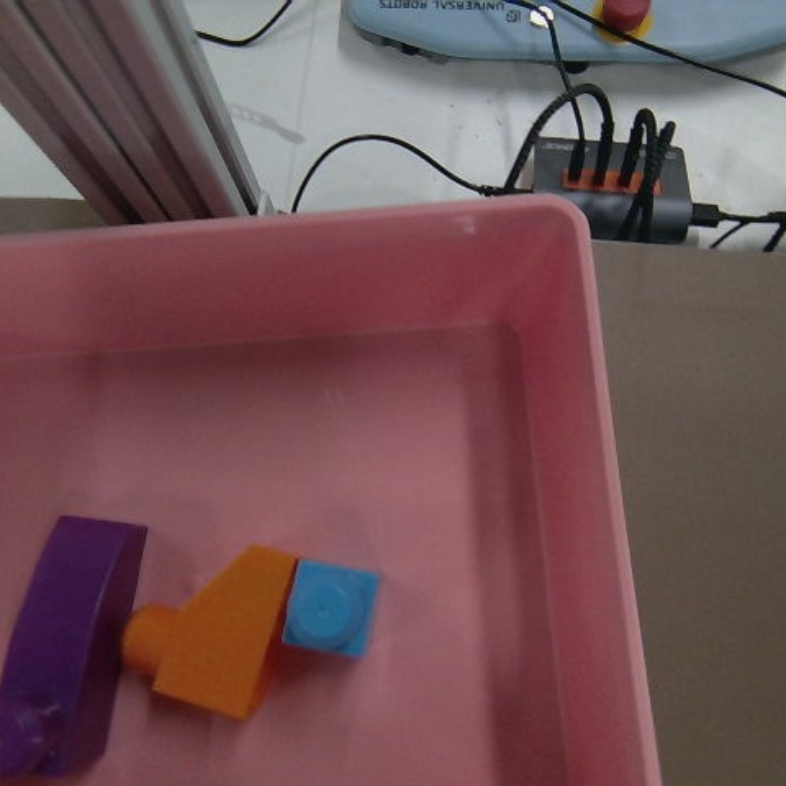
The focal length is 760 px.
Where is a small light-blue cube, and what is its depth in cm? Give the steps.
Pixel: (333, 598)
Endpoints: (323, 651), (338, 566)
Size in the image = √((338 − 323)² + (651 − 566)²) = 86 px
Real size ≈ 3.1 cm
Depth = focal length × real size ÷ size in the image = 760 × 3.1 ÷ 86 = 27.4 cm
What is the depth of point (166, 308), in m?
0.315
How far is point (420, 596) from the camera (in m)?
0.323
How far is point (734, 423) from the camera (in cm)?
34.1
